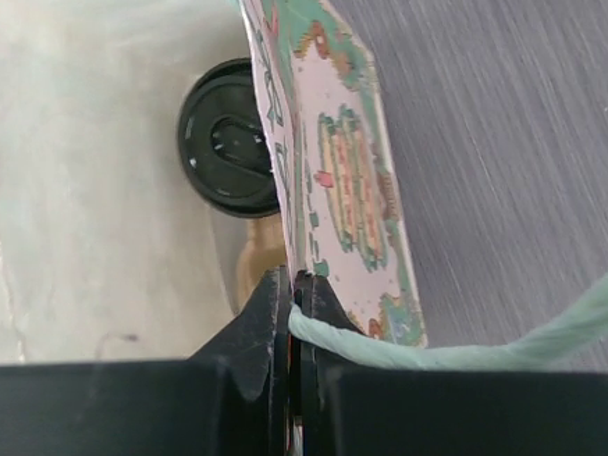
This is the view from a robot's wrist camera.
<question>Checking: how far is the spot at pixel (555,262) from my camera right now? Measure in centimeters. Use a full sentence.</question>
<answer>The z-distance from the camera to the spot at pixel (555,262) is 40.9cm.</answer>
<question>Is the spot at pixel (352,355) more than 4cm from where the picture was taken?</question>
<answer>yes</answer>
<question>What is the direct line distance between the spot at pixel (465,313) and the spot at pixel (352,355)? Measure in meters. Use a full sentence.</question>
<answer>The distance separating the spot at pixel (465,313) and the spot at pixel (352,355) is roughly 0.342m.</answer>
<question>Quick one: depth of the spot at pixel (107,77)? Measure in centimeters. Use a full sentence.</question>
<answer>The camera sees the spot at pixel (107,77) at a depth of 30.0cm.</answer>
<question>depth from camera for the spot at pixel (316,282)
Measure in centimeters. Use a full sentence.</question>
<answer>The spot at pixel (316,282) appears at a camera distance of 13.2cm.</answer>
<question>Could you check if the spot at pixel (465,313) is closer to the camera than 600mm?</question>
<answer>yes</answer>
